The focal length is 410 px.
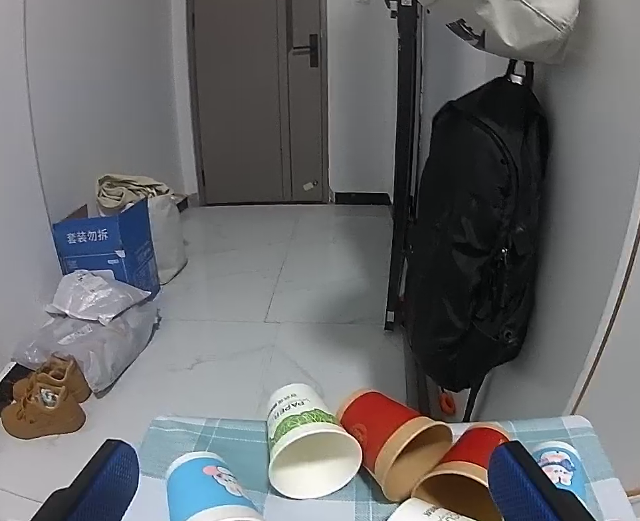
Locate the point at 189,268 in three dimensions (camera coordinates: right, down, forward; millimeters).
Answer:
(-561, 24, 1713)

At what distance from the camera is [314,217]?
233.5 cm

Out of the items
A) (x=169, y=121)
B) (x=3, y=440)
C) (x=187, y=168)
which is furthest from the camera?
(x=187, y=168)

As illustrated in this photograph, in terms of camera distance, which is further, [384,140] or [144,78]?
[384,140]

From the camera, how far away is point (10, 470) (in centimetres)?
68.3

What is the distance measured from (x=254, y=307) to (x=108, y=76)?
1.22 meters

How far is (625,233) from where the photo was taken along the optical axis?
336 millimetres

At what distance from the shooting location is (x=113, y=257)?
1229 millimetres

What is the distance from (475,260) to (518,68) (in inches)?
12.51

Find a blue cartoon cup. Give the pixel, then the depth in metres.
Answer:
(216, 520), 0.193 metres

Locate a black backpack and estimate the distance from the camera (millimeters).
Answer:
(478, 251), 502 millimeters

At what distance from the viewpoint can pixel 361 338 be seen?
48.28 inches

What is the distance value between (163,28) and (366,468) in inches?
97.78

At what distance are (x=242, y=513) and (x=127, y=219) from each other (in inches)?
48.88

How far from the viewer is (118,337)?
104.3cm

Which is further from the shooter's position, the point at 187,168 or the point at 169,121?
the point at 187,168

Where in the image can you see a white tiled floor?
(286,291)

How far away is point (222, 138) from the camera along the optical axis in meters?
2.45

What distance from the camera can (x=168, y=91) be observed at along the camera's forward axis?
219.4cm

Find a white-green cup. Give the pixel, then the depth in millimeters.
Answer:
(309, 444), 288 millimeters

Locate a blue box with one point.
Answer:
[106,251]

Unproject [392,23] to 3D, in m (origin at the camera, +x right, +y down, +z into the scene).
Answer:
(0.424, -1.427, 2.124)
